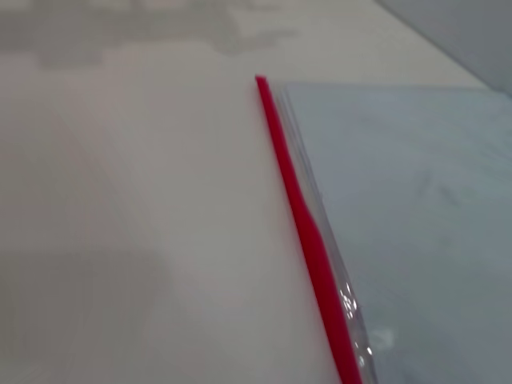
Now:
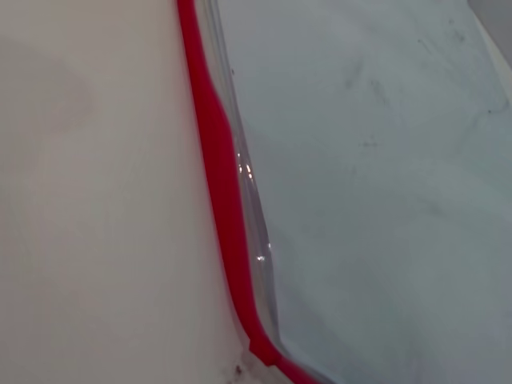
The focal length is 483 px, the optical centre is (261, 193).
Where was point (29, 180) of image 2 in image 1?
[207, 303]
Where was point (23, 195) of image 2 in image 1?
[205, 314]
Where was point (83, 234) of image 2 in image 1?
[248, 337]
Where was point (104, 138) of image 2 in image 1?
[250, 266]
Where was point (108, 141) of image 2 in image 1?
[253, 268]
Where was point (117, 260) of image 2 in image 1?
[274, 354]
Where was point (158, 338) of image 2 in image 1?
out of view
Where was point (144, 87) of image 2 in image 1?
[270, 226]
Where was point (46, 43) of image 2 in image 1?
[203, 209]
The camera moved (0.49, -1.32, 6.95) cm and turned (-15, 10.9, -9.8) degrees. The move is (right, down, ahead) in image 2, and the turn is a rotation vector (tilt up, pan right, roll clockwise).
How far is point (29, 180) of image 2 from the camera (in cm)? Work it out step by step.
In image 1: (207, 303)
Lens distortion: small
Corrected for the turn = (207, 303) rotated by (15, -10.9, 9.8) degrees = (105, 158)
Parallax in x = 105 - 29 = 76 px
Pixels from centre = 105 - 261 = -156 px
Depth = (focal length · move right - pixels from centre · move ahead) / parallax = (483 · 0.49 - (-156) · 6.95) / 76 = (236.67 - (-1084.2)) / 76 = 1320.87 / 76 = 17.4 cm
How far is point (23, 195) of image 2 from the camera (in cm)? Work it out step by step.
In image 1: (205, 314)
Lens distortion: small
Corrected for the turn = (205, 314) rotated by (15, -10.9, 9.8) degrees = (102, 168)
Parallax in x = 102 - 23 = 79 px
Pixels from centre = 102 - 261 = -159 px
Depth = (focal length · move right - pixels from centre · move ahead) / parallax = (483 · 0.49 - (-159) · 6.95) / 79 = (236.67 - (-1105.05)) / 79 = 1341.72 / 79 = 17.0 cm
